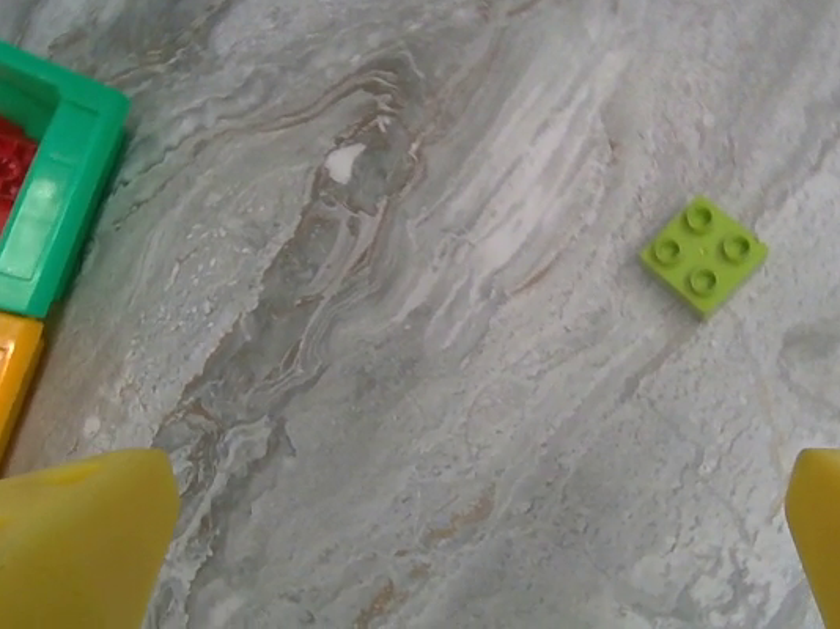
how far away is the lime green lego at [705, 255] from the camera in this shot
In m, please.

0.216m

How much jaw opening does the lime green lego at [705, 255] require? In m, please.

0.032m

